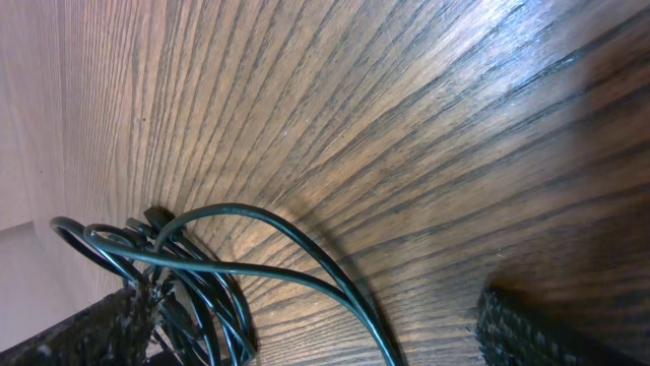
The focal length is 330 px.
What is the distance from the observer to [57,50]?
26.0 cm

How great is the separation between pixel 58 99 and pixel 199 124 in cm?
23.7

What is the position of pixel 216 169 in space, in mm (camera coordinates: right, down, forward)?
(-54, -6, 168)

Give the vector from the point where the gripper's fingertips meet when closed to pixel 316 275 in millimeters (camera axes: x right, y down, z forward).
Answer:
(-2, 6, 50)

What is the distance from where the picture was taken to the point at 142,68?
182mm

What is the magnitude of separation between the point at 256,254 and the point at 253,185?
41 mm

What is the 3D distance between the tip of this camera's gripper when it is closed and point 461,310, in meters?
0.046

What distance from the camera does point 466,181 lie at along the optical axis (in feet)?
0.294

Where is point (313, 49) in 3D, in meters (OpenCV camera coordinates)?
(-0.003, -0.043, 0.107)

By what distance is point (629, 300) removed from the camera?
75mm

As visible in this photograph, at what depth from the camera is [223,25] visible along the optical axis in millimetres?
129

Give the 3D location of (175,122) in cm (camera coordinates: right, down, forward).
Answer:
(-8.0, -3.2, 17.9)

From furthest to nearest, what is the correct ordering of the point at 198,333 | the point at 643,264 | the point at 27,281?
the point at 27,281
the point at 198,333
the point at 643,264

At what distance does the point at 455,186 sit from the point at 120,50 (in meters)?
0.201

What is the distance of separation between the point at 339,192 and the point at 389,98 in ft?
0.131

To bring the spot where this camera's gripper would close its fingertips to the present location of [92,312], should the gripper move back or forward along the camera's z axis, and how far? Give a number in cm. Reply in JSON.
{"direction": "back", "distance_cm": 2.4}

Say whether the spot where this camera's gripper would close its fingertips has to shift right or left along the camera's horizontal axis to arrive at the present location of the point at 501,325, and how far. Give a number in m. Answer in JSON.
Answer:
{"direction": "right", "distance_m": 0.047}

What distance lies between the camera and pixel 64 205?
453 millimetres

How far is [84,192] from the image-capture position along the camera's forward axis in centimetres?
35.8

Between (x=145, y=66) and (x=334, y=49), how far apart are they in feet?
0.423

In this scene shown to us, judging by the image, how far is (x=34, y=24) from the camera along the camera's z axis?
0.277 metres

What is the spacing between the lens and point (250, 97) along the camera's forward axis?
13.3 centimetres

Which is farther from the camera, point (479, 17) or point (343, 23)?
point (343, 23)

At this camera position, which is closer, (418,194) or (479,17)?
(479,17)

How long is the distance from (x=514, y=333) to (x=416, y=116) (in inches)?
2.39

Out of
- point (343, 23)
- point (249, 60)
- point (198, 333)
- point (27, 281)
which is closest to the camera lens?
point (343, 23)

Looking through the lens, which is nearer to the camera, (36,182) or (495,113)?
(495,113)
